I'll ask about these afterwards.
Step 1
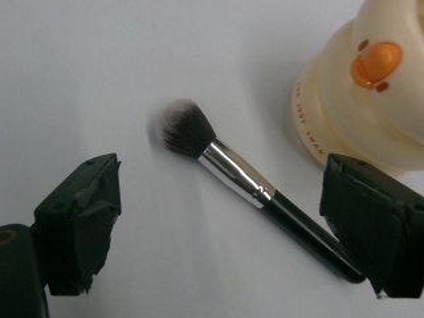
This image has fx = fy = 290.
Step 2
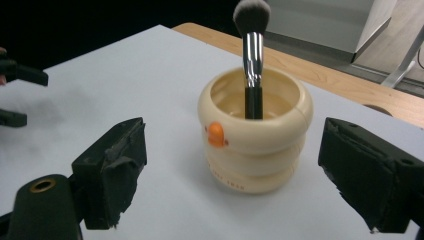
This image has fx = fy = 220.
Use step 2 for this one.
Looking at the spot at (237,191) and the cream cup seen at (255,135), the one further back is the spot at (237,191).
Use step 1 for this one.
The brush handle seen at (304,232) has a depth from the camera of 0.182 m.
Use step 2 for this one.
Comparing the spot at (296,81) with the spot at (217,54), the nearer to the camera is the spot at (296,81).
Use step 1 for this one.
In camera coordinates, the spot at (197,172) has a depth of 0.192 m.
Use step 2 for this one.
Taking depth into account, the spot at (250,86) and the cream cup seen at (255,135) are 0.052 m apart.
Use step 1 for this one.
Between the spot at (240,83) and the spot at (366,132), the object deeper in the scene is the spot at (240,83).
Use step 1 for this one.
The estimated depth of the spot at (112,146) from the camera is 0.184 m.
